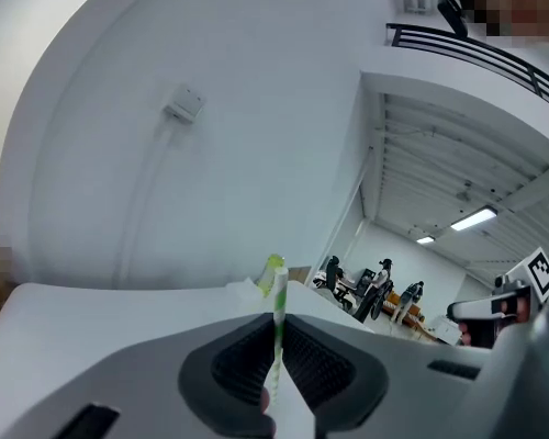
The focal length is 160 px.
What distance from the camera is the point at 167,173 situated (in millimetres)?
407

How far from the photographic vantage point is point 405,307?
3.758m

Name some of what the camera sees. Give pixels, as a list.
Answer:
- thin green-and-white striped straw [279,314]

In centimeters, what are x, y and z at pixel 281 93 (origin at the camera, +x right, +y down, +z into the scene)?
(2.6, -50.0, 58.2)

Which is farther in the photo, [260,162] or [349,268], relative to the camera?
[349,268]

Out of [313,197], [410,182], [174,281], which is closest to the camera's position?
[174,281]

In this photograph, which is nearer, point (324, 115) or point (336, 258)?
point (324, 115)

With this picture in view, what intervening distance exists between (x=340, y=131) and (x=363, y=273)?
16.894 ft

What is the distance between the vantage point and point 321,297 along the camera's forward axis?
84.2cm

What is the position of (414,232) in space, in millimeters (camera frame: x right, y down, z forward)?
(4364, 301, 4238)

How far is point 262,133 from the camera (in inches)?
23.68

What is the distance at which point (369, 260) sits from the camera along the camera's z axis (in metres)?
5.019

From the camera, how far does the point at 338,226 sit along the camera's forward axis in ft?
6.524

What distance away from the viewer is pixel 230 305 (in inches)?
18.49

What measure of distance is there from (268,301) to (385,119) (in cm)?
224.3

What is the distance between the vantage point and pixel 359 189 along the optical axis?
3424 millimetres

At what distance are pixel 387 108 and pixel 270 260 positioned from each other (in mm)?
2038

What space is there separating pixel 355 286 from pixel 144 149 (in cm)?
588.5
